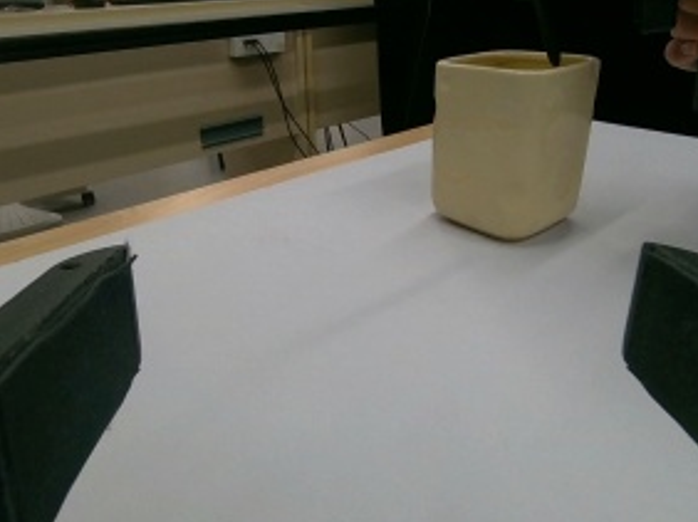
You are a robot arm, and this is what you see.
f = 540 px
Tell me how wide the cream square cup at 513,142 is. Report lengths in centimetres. Somewhere near 10 centimetres.
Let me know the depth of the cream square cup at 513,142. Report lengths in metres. It's 0.32 metres away.
